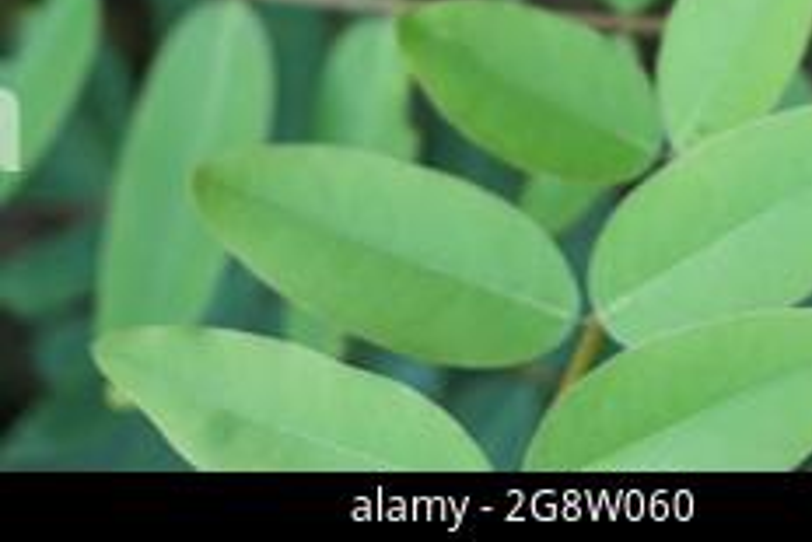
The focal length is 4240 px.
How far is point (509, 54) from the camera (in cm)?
51.7
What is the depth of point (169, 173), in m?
0.623
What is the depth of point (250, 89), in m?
0.632
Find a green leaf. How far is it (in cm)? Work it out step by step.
Pixel: (278, 407)
Edge pixels: (99, 365), (484, 459)
Size in pixels = sqrt((484 - 99)^2 + (459 - 365)^2) = 396 px
Actual size ≈ 4.4 cm
Depth = focal length * actual size / size in pixels = 4240 * 4.4 / 396 = 47.1 cm
